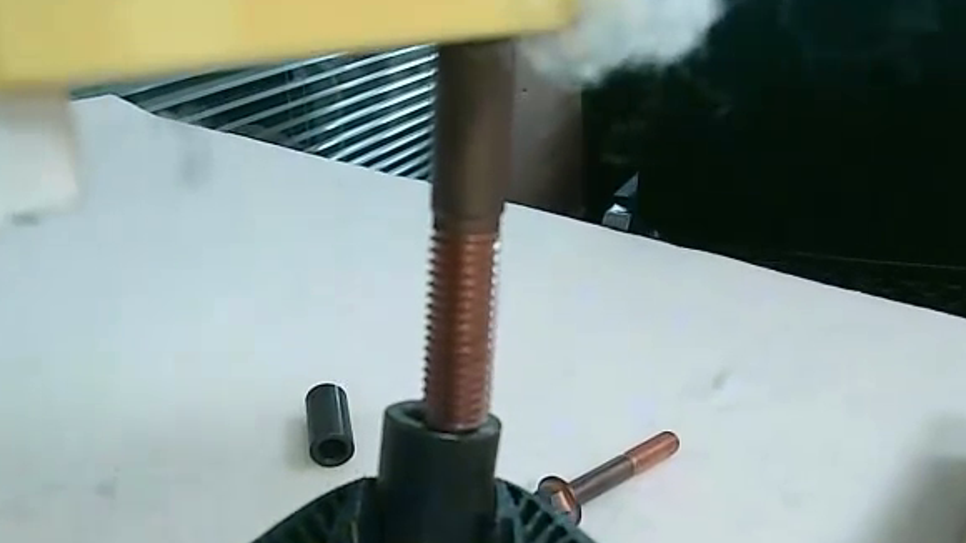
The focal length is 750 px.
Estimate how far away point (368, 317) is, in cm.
41.2
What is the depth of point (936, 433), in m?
0.332
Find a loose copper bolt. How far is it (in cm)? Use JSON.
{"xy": [615, 472], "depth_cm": 29.2}
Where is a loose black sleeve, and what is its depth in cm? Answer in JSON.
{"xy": [330, 425], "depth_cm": 30.8}
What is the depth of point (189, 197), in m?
0.550
